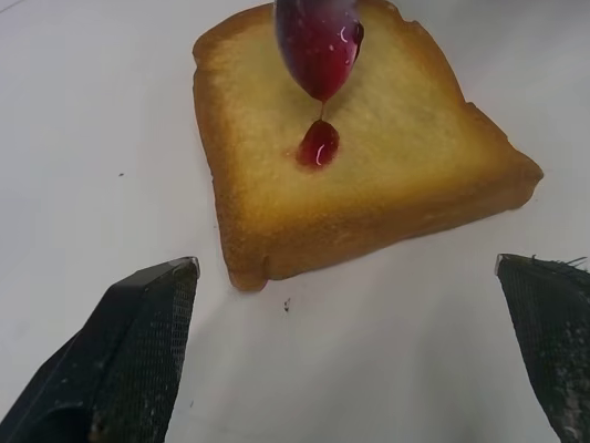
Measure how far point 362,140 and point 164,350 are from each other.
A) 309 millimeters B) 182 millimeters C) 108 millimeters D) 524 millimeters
C
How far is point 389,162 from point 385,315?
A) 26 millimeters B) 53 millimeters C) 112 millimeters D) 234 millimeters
B
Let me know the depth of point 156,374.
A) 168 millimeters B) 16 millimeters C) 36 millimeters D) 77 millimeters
D
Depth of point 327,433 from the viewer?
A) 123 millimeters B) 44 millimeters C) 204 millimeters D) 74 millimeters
A
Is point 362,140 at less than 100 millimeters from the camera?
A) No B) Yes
A
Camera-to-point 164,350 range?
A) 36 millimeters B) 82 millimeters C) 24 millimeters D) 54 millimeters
B
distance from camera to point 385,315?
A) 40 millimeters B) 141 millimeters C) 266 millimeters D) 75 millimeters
B
